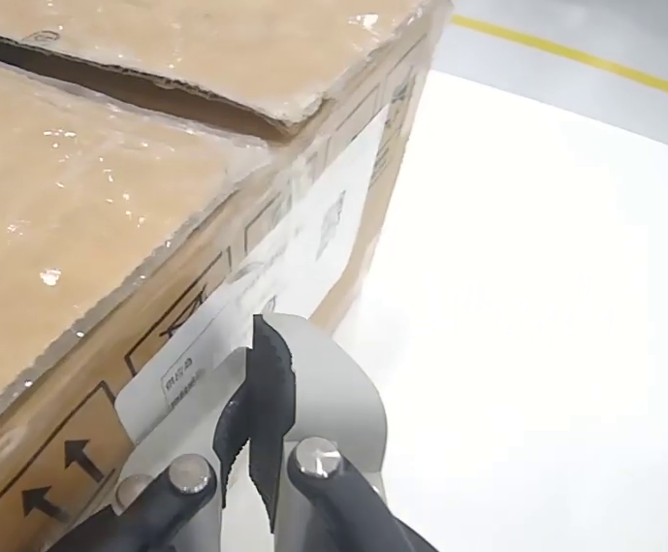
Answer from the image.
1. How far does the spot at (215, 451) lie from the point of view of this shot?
9.2 cm
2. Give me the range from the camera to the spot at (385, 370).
26.4 cm
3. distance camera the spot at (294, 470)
8.0 cm
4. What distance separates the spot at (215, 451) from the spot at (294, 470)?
2.1 cm
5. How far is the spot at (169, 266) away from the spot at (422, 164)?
33.2 cm
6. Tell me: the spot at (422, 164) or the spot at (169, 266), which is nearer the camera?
the spot at (169, 266)
